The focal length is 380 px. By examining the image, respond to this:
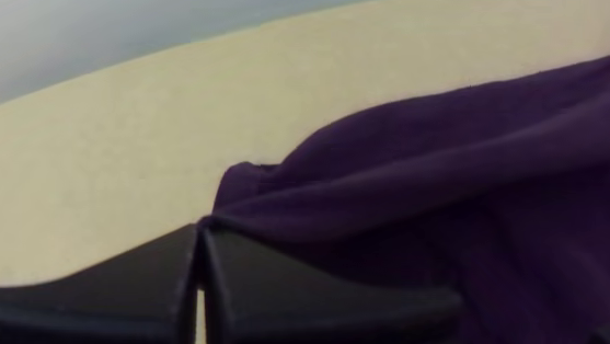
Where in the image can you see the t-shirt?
(465, 151)

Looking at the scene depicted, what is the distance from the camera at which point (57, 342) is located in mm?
34

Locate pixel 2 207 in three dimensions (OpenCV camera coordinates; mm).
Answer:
(-208, 31, 202)

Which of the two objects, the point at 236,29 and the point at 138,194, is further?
the point at 236,29

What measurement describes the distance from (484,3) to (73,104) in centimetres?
39.5

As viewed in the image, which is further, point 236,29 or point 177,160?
point 236,29

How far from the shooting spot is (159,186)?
0.695 feet

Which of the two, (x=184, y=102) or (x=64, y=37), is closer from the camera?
(x=184, y=102)

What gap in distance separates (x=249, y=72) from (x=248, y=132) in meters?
0.061

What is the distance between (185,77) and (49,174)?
5.05 inches

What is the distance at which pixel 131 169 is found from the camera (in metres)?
0.221

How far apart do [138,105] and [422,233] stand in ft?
0.701

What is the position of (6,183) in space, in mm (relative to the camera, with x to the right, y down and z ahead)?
(-217, 14, 216)

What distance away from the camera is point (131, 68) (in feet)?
0.952

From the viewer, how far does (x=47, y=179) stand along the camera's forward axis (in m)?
0.219

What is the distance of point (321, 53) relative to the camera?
0.922ft

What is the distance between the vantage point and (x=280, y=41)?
0.296 m

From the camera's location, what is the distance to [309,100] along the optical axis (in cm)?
25.0
